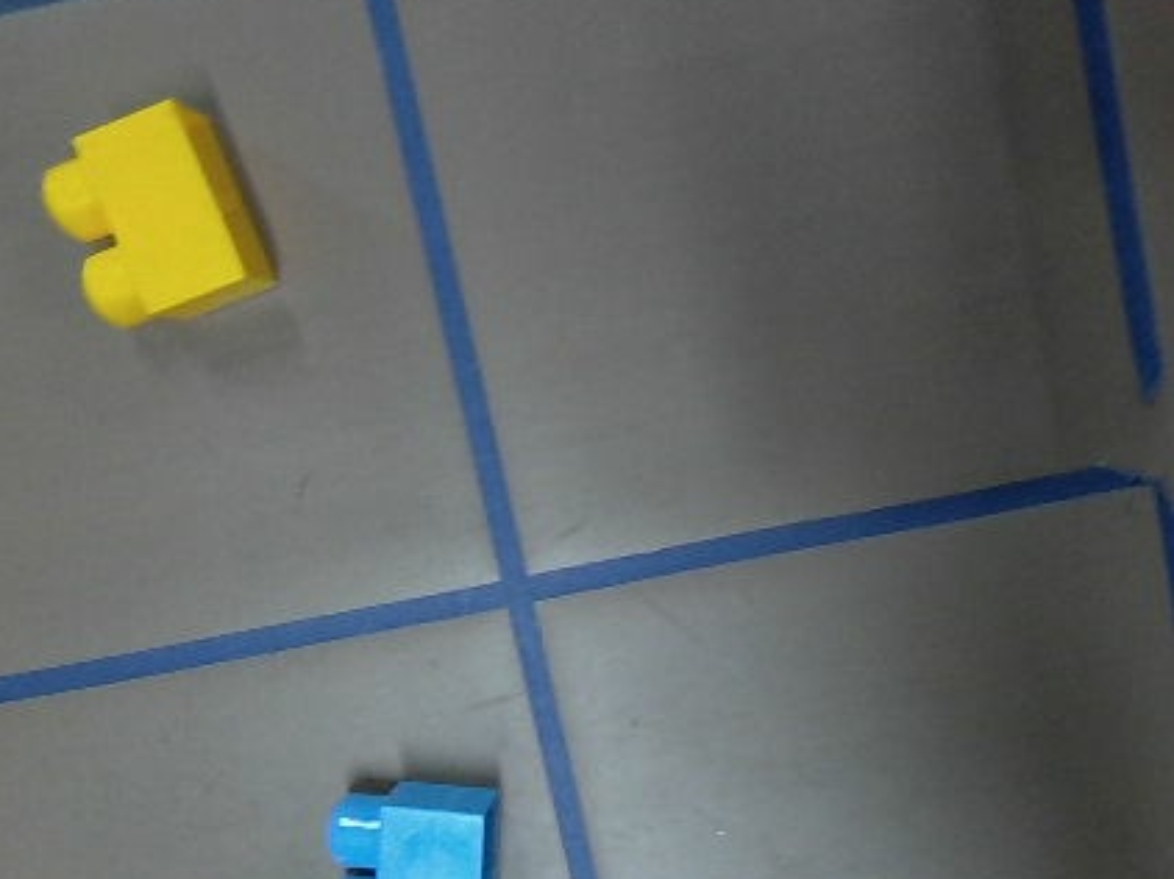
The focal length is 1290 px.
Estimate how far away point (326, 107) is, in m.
0.454
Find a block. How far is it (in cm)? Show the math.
Location: (146, 184)
Edges: (113, 124), (192, 316)
Span in the image = sqrt((192 - 113)^2 + (316 - 124)^2) = 208 px
True span: about 6.6 cm
Depth = focal length * true span / span in the image = 1290 * 6.6 / 208 = 40.9 cm
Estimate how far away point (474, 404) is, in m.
0.469
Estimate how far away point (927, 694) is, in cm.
48.1
